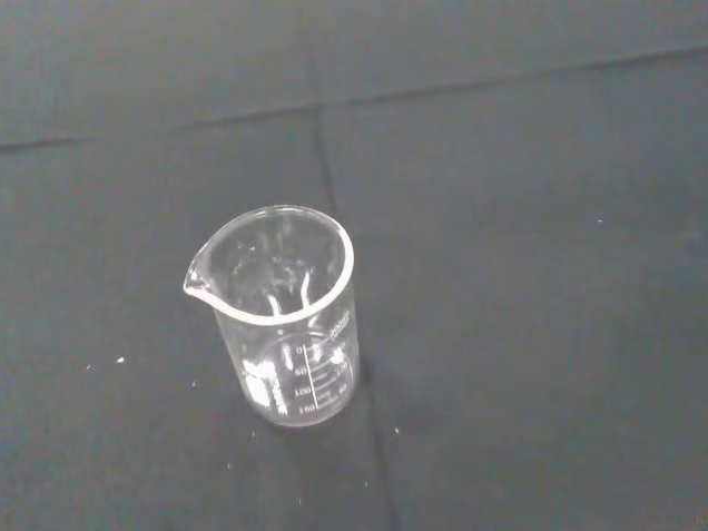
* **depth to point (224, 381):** 0.368 metres
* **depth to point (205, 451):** 0.343 metres
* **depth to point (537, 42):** 0.550 metres
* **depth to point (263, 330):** 0.284 metres
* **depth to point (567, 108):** 0.498 metres
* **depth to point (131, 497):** 0.330 metres
